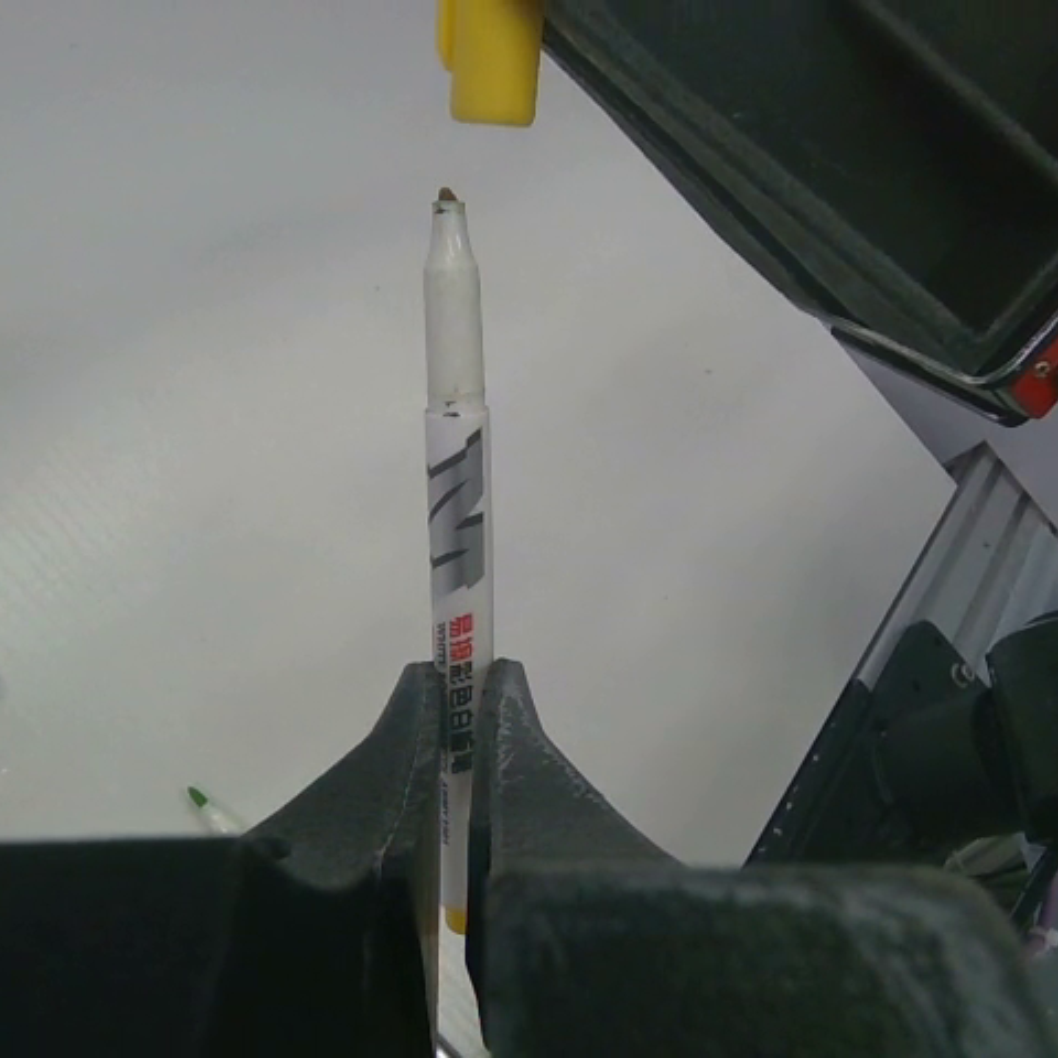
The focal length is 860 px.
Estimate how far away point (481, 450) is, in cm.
12.6
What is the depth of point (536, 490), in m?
0.392
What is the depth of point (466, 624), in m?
0.133
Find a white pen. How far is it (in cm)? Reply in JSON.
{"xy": [457, 419], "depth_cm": 12.4}
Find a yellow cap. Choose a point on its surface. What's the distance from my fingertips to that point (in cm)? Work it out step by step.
Where the fingertips would meet: at (468, 681), depth: about 14.8 cm
Yellow cap: at (488, 38), depth: about 9.6 cm
Ahead = object depth - fingertip depth = 9.6 - 14.8 = -5.2 cm
Right of the fingertips: about 0.5 cm
Down from the fingertips: about -8.1 cm
Straight-line distance = sqrt(ahead^2 + right^2 + down^2) = sqrt((-5.2)^2 + 0.5^2 + (-8.1)^2) = 9.6 cm
